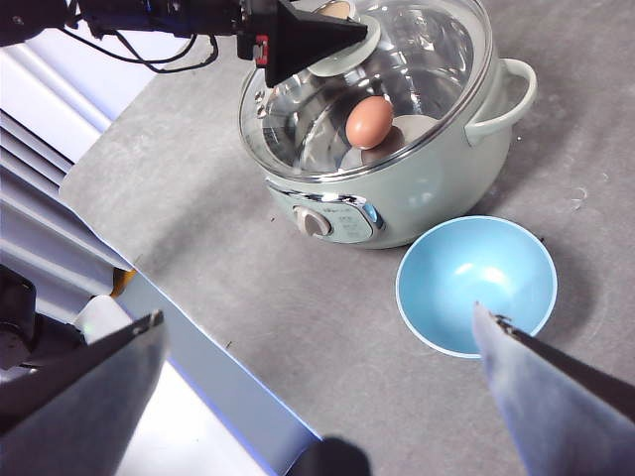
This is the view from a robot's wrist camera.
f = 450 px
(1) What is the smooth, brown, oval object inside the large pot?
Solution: The smooth, brown, oval object is an egg.
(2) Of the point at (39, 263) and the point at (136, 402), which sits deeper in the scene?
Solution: the point at (39, 263)
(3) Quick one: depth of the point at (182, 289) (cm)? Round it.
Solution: 55 cm
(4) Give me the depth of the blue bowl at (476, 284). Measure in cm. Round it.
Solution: 39 cm
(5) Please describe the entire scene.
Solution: A pale electric pot with a control knob and a shiny metallic interior stands on a grey surface, and a brown egg is visible inside it. An empty light blue bowl sits next to the pot. A black robotic gripper with cables reaches over the pot, while blurred gripper fingers appear in the foreground.
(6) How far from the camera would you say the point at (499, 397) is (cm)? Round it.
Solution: 12 cm
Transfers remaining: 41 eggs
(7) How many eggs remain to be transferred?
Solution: There are 41 eggs remaining to be transferred.
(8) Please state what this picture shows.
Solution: The picture shows a pale electric cooking pot containing a brown egg, with an empty light blue bowl beside it on a grey surface and robotic grippers in view.
